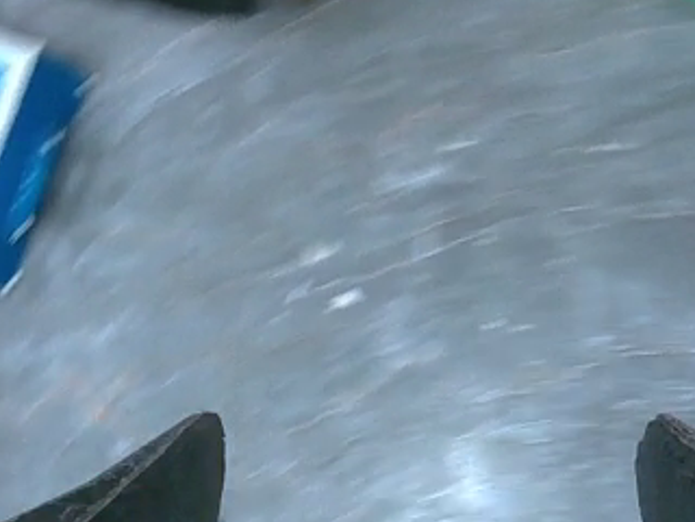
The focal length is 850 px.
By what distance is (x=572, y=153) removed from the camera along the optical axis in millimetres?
319

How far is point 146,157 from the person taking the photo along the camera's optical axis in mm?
416

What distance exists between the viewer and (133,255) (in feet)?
1.34

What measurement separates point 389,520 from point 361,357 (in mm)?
66

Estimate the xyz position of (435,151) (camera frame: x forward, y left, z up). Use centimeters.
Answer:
(34.6, -3.6, 4.4)

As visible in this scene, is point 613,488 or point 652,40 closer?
point 613,488

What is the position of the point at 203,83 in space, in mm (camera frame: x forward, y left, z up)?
(409, 65, 81)

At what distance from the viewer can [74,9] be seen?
0.46 meters

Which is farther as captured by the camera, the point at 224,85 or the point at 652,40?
the point at 224,85

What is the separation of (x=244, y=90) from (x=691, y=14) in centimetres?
19.4

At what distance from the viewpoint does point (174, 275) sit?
0.40 meters

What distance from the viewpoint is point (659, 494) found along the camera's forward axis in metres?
0.13

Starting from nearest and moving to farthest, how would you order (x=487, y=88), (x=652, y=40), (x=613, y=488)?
(x=613, y=488)
(x=652, y=40)
(x=487, y=88)

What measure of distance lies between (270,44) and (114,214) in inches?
4.30

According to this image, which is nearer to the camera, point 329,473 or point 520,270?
point 520,270

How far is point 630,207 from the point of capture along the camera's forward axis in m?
0.30

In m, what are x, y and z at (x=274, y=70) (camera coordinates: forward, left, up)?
(0.391, 0.031, 0.083)

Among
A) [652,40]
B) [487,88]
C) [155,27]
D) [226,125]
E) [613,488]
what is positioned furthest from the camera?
[155,27]

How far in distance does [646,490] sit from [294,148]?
26.6 cm

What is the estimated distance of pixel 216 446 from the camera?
148 mm

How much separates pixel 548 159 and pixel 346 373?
116 mm

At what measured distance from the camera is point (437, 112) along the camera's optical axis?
1.144 ft

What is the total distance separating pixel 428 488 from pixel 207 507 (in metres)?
0.20
